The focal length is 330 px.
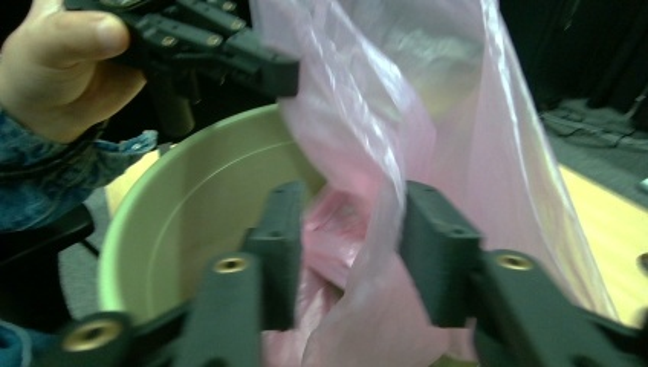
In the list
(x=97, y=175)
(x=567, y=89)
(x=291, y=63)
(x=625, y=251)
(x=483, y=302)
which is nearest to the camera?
(x=483, y=302)

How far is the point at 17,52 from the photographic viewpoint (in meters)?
0.183

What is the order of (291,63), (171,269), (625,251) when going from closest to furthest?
(291,63) < (171,269) < (625,251)

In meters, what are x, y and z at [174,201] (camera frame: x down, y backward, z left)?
(0.011, -0.209, 0.094)

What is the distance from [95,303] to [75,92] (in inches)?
43.45

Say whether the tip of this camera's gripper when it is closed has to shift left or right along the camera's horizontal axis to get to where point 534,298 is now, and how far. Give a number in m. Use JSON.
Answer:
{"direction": "right", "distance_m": 0.027}

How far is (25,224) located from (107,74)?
0.153m

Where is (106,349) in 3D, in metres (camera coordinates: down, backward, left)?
(0.026, -0.051, 0.034)

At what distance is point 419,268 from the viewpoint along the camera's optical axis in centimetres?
8.4

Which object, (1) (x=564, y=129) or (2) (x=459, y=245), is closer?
(2) (x=459, y=245)

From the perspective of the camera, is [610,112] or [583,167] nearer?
[583,167]

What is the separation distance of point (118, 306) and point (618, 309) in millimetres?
432

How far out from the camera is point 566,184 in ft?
1.538

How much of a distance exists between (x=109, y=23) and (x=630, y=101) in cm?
237.4

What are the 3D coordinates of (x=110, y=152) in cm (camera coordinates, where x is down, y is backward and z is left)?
(-2.8, -29.2, 18.8)

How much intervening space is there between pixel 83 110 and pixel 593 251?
20.38 inches

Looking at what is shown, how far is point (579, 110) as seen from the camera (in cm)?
184.7

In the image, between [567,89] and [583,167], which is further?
[567,89]

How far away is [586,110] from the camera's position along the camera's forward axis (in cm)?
184.5

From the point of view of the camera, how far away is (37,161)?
0.240m

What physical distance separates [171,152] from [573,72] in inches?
83.63

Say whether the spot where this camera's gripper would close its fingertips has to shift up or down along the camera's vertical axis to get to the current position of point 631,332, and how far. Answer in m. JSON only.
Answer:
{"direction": "down", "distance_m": 0.019}

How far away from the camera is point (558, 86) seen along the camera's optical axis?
67.32 inches

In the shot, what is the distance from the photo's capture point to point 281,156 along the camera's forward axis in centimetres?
26.8

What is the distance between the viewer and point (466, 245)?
0.070 meters

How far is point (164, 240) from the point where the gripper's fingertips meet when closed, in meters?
0.136

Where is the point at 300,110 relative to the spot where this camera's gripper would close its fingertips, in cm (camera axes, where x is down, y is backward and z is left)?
(-4.5, -6.3, 2.1)
